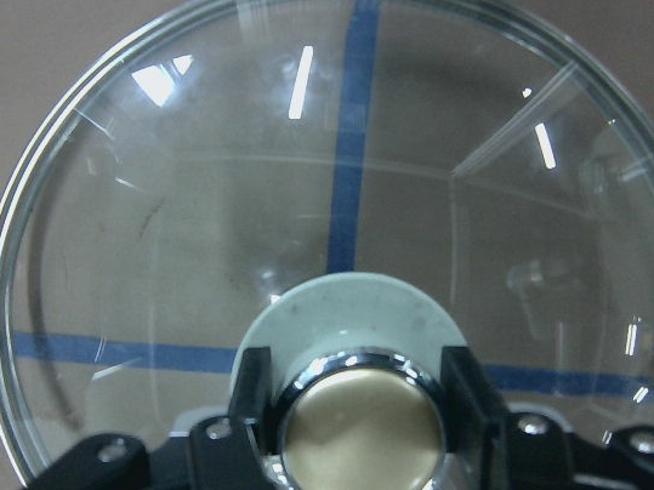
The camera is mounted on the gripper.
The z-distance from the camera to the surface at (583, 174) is 20.0cm.
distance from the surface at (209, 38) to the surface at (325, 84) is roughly 4.2cm
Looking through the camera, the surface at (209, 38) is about 18.9cm away.
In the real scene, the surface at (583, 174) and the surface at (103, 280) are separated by 17.5cm, point to point.
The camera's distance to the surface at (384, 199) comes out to 20.3cm.
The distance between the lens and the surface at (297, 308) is 15.8cm.
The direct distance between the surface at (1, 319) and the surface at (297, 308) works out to 11.7cm.
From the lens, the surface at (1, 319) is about 20.1cm away.
